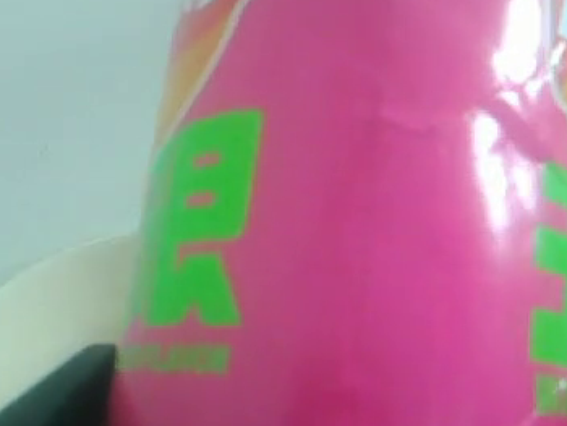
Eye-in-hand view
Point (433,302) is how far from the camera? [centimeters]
8.0cm
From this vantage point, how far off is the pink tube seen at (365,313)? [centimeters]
7.8cm
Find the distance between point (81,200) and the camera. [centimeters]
24.7cm
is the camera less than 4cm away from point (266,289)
nope
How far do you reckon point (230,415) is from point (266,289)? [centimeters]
1.3cm
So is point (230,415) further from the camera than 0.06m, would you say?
yep
